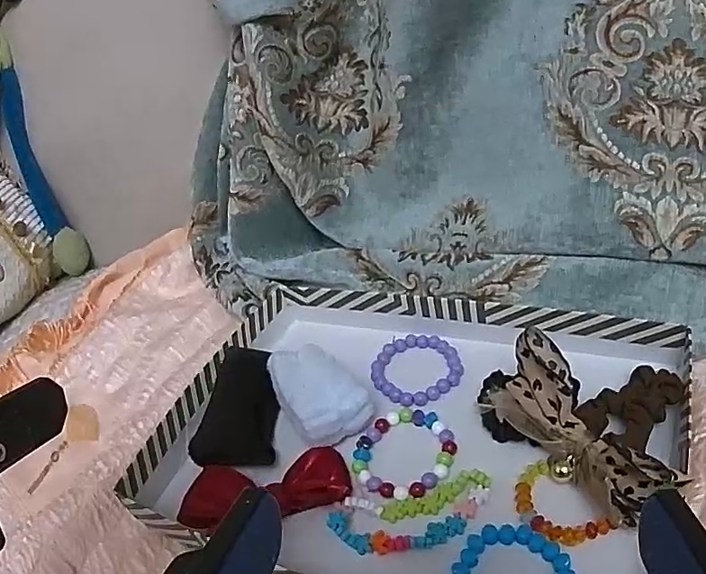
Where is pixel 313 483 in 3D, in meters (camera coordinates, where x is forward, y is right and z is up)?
(0.318, -0.026, -0.116)

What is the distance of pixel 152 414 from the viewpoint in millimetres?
410

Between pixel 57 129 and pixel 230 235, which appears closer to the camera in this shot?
pixel 230 235

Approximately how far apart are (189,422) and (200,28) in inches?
17.12

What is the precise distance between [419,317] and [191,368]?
195 mm

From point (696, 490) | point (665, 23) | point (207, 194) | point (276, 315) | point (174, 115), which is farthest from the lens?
point (174, 115)

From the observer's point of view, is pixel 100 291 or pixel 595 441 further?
pixel 100 291

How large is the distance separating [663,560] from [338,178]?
481 mm

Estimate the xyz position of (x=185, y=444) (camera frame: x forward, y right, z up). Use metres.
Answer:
(0.384, -0.125, -0.111)

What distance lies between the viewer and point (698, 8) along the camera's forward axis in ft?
1.091

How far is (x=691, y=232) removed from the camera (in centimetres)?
37.2

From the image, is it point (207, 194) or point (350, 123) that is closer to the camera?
point (350, 123)

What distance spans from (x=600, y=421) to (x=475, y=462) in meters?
0.080

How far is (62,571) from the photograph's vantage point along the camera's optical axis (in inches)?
11.92

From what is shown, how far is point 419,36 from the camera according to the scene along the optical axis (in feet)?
1.383

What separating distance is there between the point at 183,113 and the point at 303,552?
53.4 cm

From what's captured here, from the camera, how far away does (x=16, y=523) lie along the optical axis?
1.214 ft

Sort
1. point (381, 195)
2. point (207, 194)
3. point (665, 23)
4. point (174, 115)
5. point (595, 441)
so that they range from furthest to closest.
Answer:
point (174, 115), point (207, 194), point (381, 195), point (665, 23), point (595, 441)

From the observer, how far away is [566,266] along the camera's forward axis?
0.417 metres

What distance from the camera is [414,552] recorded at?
10.88 inches

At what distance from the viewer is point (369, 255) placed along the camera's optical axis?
20.05 inches

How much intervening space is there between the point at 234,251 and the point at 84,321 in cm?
24.2

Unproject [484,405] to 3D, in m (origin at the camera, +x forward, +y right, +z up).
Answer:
(0.348, 0.085, -0.077)
